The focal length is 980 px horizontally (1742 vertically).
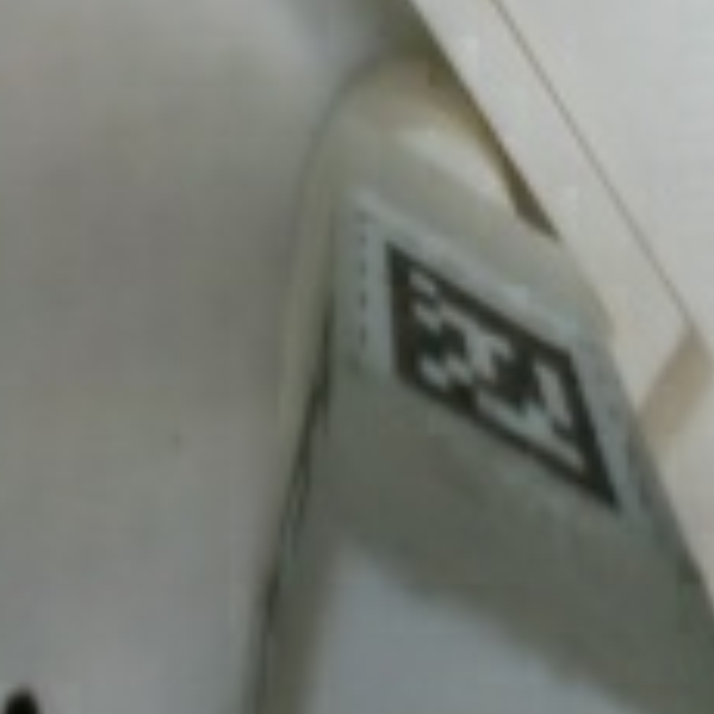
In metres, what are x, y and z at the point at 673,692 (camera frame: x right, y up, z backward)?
(0.021, -0.012, -0.065)

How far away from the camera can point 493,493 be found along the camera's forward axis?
7.2 cm

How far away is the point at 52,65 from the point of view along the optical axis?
14.6 cm

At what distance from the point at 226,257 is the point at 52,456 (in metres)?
0.034

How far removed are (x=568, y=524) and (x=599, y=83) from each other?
5.3 centimetres

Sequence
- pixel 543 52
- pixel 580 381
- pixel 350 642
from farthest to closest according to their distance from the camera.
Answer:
pixel 543 52 > pixel 580 381 > pixel 350 642

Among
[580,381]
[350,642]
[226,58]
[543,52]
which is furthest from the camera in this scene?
[226,58]

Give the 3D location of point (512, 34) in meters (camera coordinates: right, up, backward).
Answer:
(0.019, 0.022, -0.117)

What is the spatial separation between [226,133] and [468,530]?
0.292 feet

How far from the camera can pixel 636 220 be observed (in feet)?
0.397

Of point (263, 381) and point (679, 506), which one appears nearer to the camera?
point (679, 506)

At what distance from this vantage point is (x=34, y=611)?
6.43 inches

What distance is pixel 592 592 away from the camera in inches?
2.70

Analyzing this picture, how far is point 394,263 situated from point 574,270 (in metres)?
0.033

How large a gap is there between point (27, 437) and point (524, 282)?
87mm

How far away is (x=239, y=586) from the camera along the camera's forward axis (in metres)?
0.162

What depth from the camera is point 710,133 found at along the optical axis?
0.119 meters

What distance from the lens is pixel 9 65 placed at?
0.479ft

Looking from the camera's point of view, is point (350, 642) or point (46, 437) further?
point (46, 437)

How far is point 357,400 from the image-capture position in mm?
73

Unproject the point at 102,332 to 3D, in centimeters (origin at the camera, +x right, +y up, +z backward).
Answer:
(-3.9, 0.2, -15.4)
